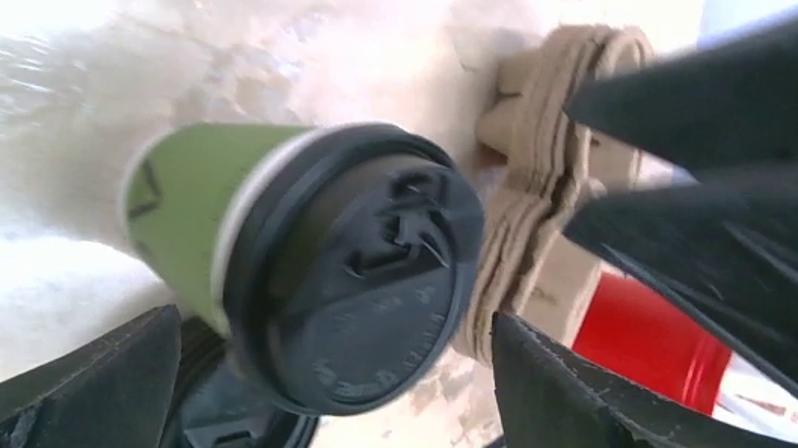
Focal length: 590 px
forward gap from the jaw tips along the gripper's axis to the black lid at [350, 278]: 14 mm
